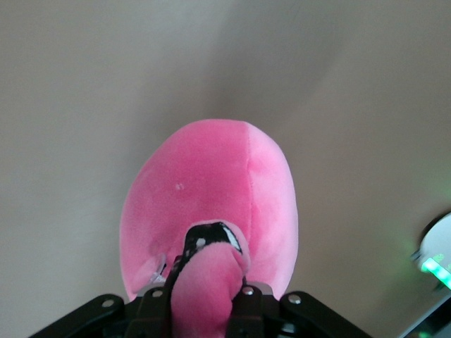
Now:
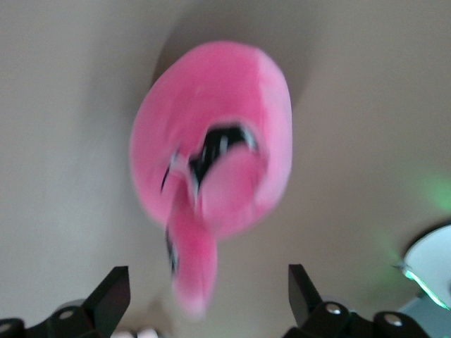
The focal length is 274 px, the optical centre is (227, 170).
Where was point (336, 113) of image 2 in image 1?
[364, 78]
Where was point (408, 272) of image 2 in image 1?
[423, 264]
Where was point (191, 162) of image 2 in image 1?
moved
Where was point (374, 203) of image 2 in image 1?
[391, 178]
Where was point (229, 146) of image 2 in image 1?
moved
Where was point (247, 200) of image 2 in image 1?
moved
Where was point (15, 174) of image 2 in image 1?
[97, 94]
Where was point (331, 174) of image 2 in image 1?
[356, 139]
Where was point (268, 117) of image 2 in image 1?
moved
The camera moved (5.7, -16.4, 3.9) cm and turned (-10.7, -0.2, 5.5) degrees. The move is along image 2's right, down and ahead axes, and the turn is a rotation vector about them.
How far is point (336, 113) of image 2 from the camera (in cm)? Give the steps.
Same point in image 1: (364, 78)
Lens distortion: small
Without the rotation = (364, 78) rotated by (10.7, 0.2, -5.5) degrees = (365, 2)
Shift in y = 2 - 113 = -111 px
Pixels from centre = 2 - 170 = -168 px
Depth = (focal length * move down - pixels from centre * move ahead) / shift = (274 * (-16.4) - (-168) * 3.9) / (-111) = (-4493.6 - (-655.2)) / (-111) = -3838.4 / (-111) = 34.6 cm
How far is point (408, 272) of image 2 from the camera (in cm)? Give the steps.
Same point in image 1: (423, 264)
Lens distortion: small
Without the rotation = (423, 264) rotated by (10.7, 0.2, -5.5) degrees = (422, 192)
Shift in y = 192 - 272 = -80 px
Pixels from centre = 192 - 170 = 22 px
Depth = (focal length * move down - pixels from centre * move ahead) / shift = (274 * (-16.4) - 22 * 3.9) / (-80) = (-4493.6 - 85.8) / (-80) = -4579.4 / (-80) = 57.2 cm
